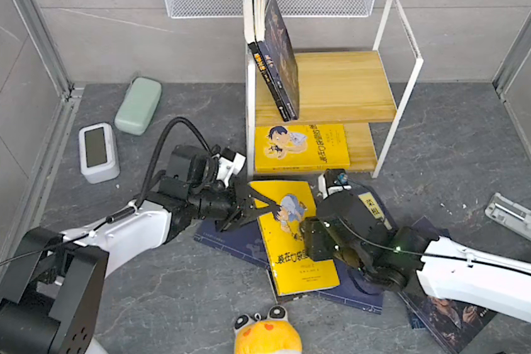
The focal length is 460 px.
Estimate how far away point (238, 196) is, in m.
0.784
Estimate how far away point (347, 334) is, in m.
0.831
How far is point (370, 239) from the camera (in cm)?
63.5
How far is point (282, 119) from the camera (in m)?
0.874
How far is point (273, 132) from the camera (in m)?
1.062
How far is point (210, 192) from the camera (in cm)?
78.7
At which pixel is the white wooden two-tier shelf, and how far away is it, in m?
(350, 88), 0.936 m
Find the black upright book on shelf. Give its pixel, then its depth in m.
(265, 20), 0.763 m
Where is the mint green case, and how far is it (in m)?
(137, 107), 1.154 m
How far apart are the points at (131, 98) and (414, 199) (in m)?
0.725
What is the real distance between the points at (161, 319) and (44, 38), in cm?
72.3
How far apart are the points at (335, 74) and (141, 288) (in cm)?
58.1
